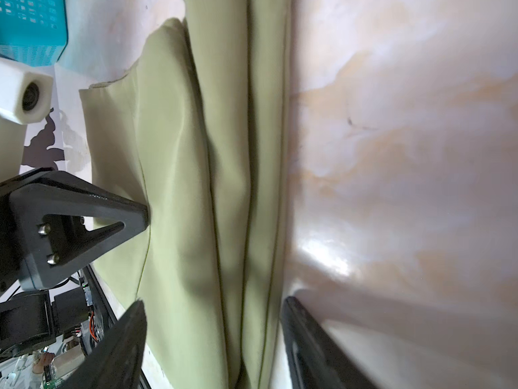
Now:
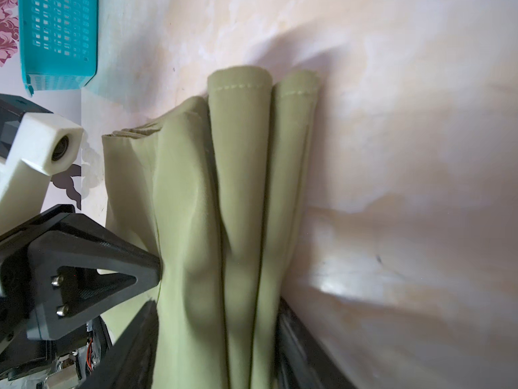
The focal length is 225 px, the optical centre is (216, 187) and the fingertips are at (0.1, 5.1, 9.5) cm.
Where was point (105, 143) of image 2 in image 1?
[82, 97]
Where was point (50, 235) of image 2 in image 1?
[31, 186]
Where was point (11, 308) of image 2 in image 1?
out of view
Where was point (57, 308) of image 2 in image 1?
[47, 257]
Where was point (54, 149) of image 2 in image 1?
[23, 94]
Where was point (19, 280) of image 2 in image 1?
[4, 228]
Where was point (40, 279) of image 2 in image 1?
[26, 228]
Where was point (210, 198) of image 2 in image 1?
[196, 115]
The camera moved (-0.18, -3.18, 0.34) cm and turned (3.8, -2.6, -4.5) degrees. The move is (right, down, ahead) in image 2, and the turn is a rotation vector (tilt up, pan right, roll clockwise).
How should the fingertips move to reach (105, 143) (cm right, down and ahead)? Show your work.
Match in image 1: (82, 97)
Lens distortion: small, but non-square pixels can throw off triangulation
Estimated depth ~ 19.3 cm
Right of the camera ~ -9.5 cm
Down from the camera ~ -3.5 cm
Offset = (right, down, depth) - fingertips = (-9.5, -3.5, 19.3) - (0.1, 5.1, 9.5) = (-9.6, -8.6, 9.8) cm
Would closing now pinch that exact spot? no
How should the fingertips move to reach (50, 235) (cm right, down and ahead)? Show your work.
Match in image 1: (31, 186)
Lens distortion: small, but non-square pixels can throw off triangulation
Estimated depth ~ 15.1 cm
Right of the camera ~ -11.1 cm
Down from the camera ~ 3.0 cm
Offset = (right, down, depth) - fingertips = (-11.1, 3.0, 15.1) - (0.1, 5.1, 9.5) = (-11.2, -2.1, 5.6) cm
Would closing now pinch that exact spot? no
